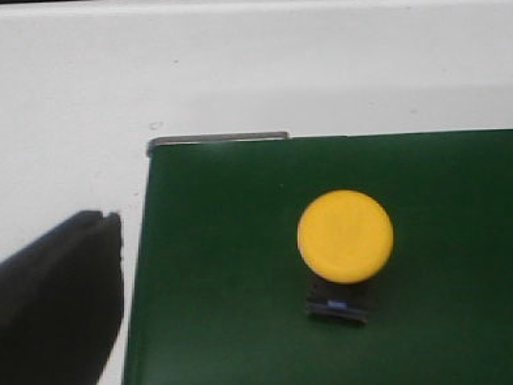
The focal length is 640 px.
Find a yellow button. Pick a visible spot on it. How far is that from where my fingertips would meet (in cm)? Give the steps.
Where the fingertips would meet: at (325, 288), depth ≈ 11.6 cm
Yellow button: at (345, 229), depth ≈ 26.8 cm
Ahead = object depth - fingertip depth = 26.8 - 11.6 = 15.2 cm
Right of the fingertips ≈ 0.8 cm
Down from the fingertips ≈ 1.8 cm
Total distance = √(ahead² + right² + down²) = √(15.2² + 0.8² + 1.8²) = 15.3 cm
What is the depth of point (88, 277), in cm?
10.1
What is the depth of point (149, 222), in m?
0.338
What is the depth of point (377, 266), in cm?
26.2
